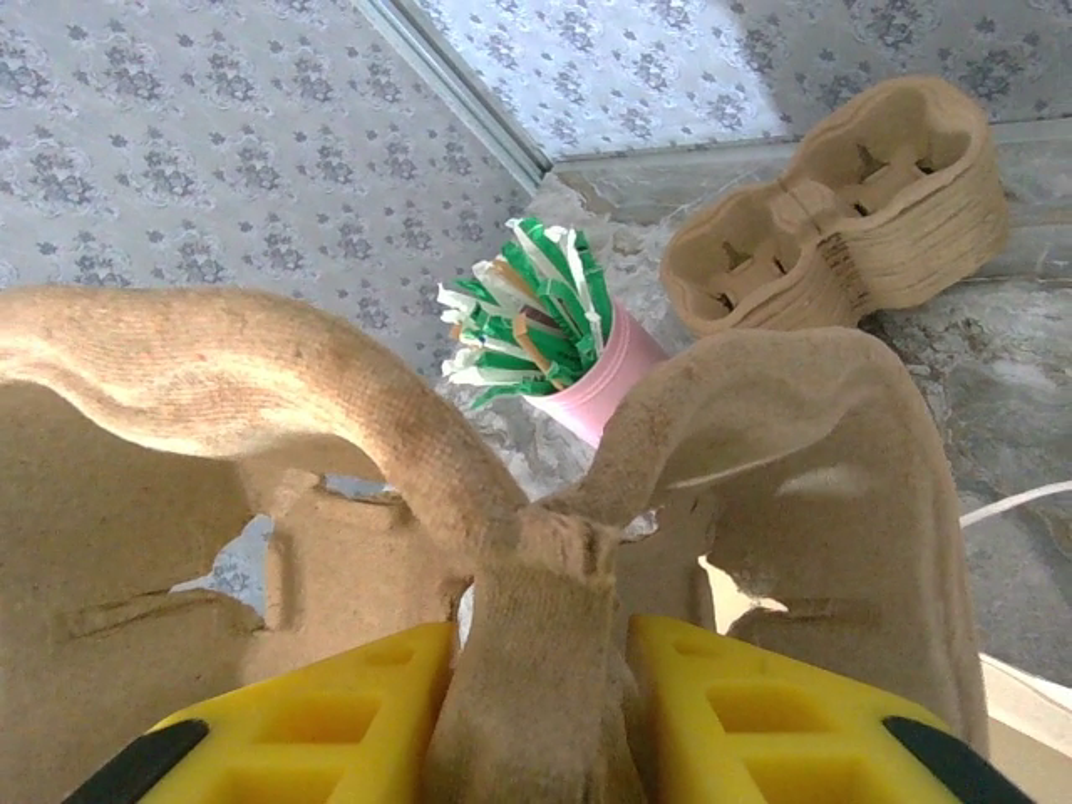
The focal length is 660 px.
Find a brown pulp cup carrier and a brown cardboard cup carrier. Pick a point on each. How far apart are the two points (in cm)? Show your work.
Brown pulp cup carrier: pixel (888, 210), depth ~ 39.4 cm
Brown cardboard cup carrier: pixel (170, 414), depth ~ 7.7 cm
Gap across the image ~ 28.2 cm
Depth gap = 39.4 - 7.7 = 31.7 cm
Distance = sqrt(gap across the image**2 + depth gap**2) = sqrt(28.2**2 + 31.7**2) = 42.4 cm
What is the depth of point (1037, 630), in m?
0.377
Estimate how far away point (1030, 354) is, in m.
0.440
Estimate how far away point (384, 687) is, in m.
0.071
